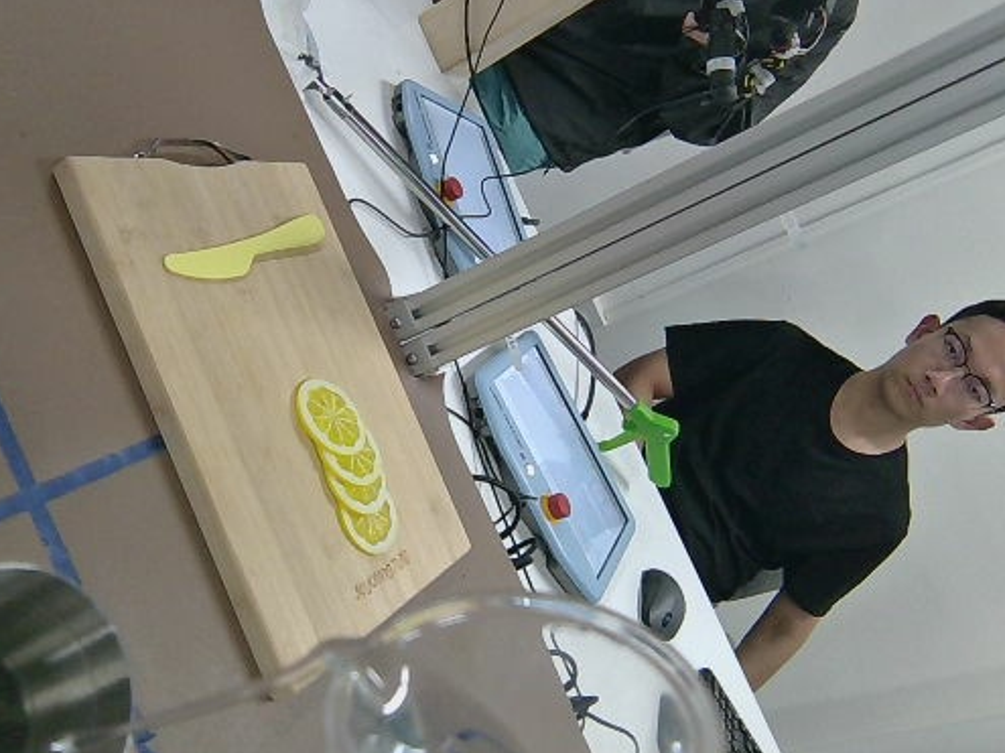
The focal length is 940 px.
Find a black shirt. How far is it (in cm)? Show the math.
Pixel: (768, 492)
Opposite edges: (781, 324), (788, 594)
Size in pixels = √((788 - 781)² + (594 - 324)²) = 270 px
True size ≈ 49.2 cm
Depth = focal length × true size / size in pixels = 940 × 49.2 / 270 = 171.3 cm
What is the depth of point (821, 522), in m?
1.631
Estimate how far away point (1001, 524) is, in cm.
238.7
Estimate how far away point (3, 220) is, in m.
0.503
